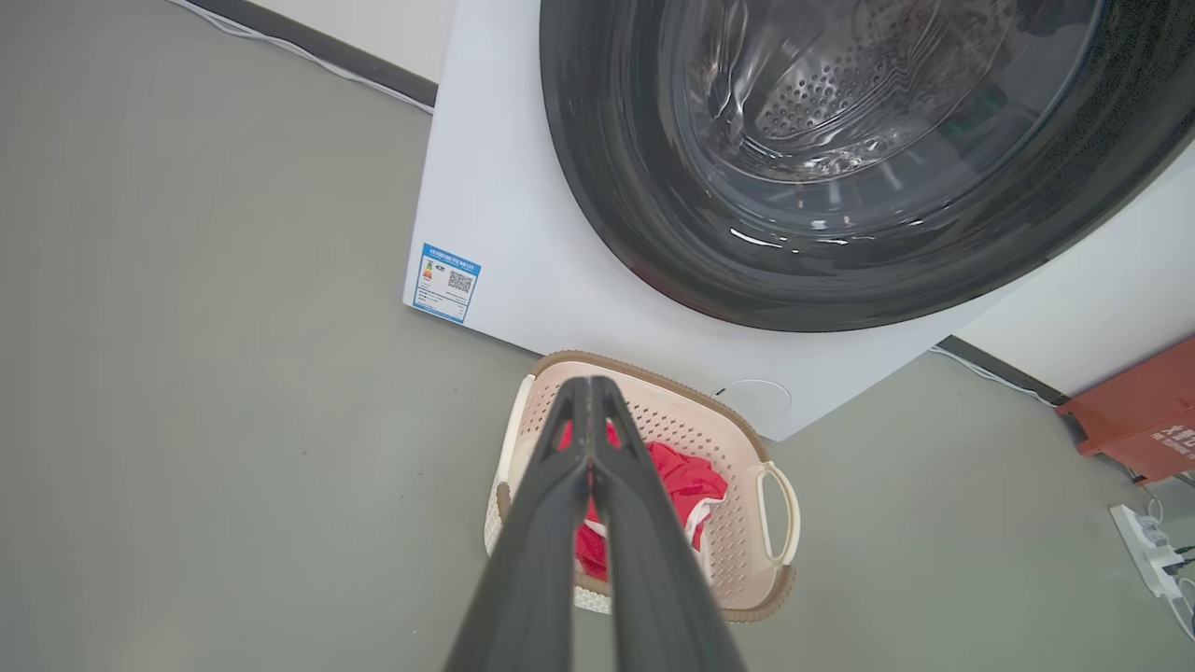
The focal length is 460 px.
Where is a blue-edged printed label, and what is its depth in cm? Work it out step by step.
Position in the image: (450, 273)
Edges: (418, 275), (471, 293)
Size in the image = √((471 − 418)² + (293 − 275)²) = 56 px
Physical size ≈ 7.3 cm
Distance = focal length × physical size / size in the image = 460 × 7.3 / 56 = 60.0 cm
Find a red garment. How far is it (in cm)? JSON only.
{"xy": [695, 486], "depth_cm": 53.6}
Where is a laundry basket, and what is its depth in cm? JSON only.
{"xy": [682, 421], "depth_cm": 58.1}
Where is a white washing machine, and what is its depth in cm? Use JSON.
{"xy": [752, 183], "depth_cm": 46.6}
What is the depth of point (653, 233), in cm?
47.5
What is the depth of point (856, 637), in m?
0.623
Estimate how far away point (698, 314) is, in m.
0.572
